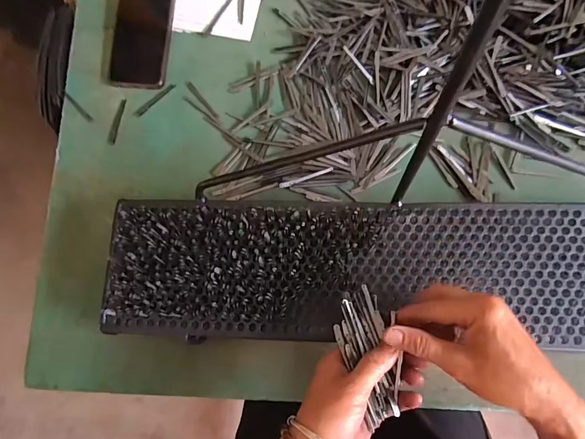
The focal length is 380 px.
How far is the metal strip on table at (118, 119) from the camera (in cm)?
50.3
